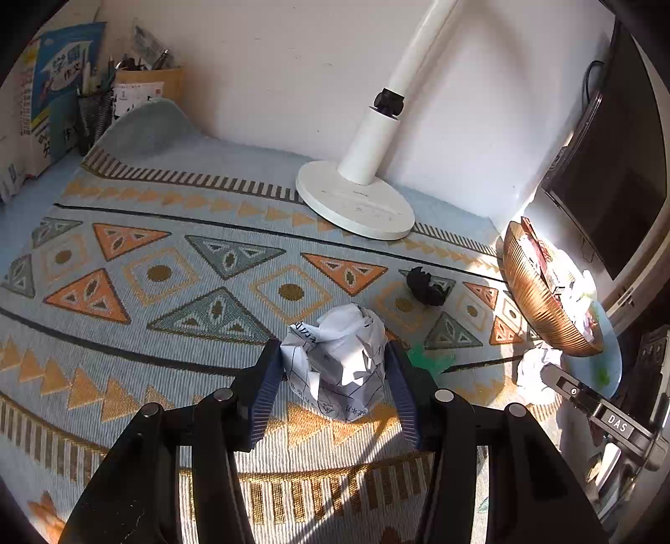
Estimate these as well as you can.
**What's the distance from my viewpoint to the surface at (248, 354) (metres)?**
0.142 m

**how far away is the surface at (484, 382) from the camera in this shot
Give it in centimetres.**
18.9 cm

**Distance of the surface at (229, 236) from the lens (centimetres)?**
19.9 cm

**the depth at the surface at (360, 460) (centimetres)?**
11.9 cm

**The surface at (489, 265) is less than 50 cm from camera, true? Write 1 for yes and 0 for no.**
1

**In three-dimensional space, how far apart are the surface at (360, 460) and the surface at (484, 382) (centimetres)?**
14.0 cm

